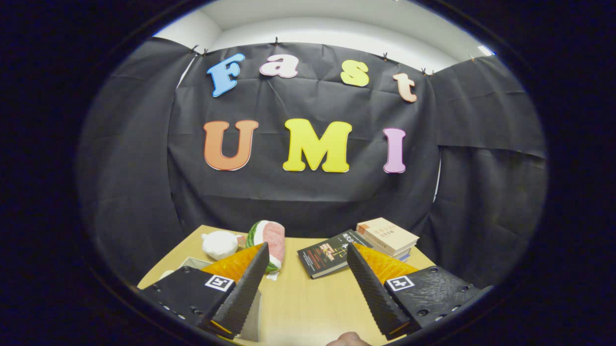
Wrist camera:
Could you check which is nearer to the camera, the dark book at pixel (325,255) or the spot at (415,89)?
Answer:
the dark book at pixel (325,255)
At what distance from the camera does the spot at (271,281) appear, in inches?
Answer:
roughly 16.1in
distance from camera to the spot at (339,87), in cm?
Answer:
roughly 80.2cm
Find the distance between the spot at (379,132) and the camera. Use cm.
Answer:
roughly 84.6cm
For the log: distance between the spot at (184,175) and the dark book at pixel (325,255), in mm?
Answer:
roughly 926mm
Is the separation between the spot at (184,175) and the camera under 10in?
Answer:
no
